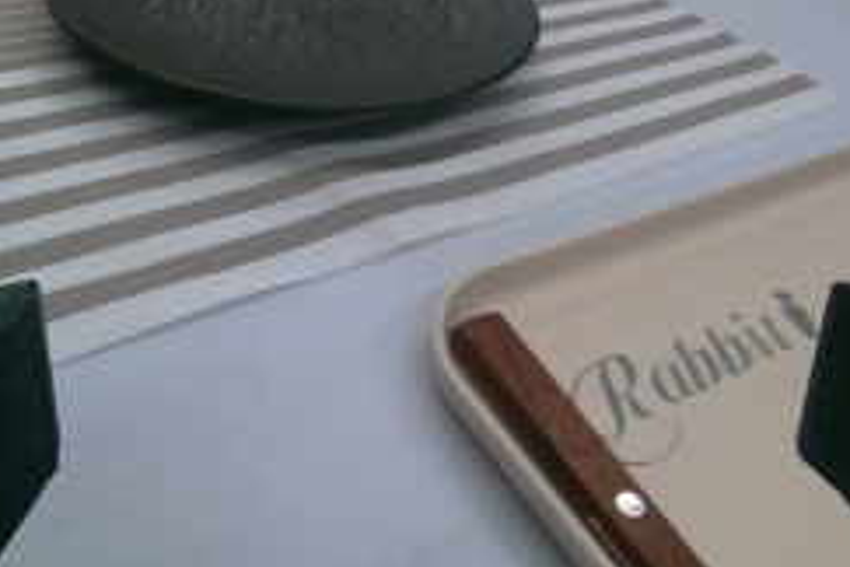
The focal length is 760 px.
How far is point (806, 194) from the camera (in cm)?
28.5
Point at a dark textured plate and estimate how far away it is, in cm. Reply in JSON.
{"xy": [281, 5], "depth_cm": 33.8}
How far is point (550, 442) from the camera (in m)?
0.175
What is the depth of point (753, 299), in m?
0.238
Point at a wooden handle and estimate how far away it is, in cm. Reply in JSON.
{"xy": [554, 432], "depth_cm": 17.7}
